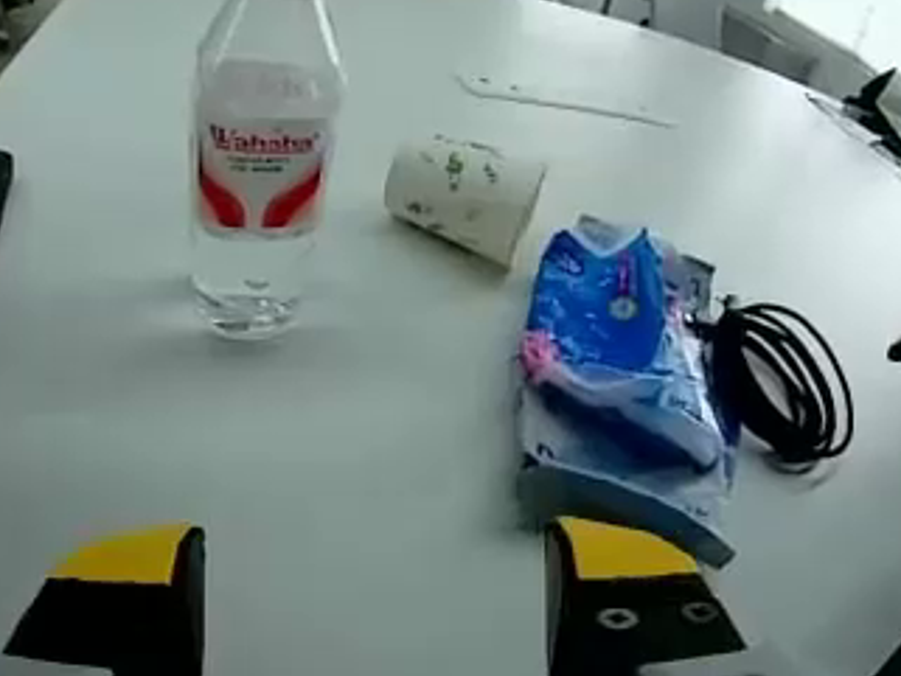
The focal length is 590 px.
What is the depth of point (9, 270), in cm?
26.5
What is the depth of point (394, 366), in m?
0.270
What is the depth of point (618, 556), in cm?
8.6
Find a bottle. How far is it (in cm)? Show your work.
Pixel: (262, 133)
Edges: (196, 120), (339, 125)
Apparent size = sqrt((339 - 196)**2 + (125 - 120)**2) = 143 px
Physical size ~ 5.1 cm
Distance from the camera = focal length * physical size / apparent size = 590 * 5.1 / 143 = 21.0 cm
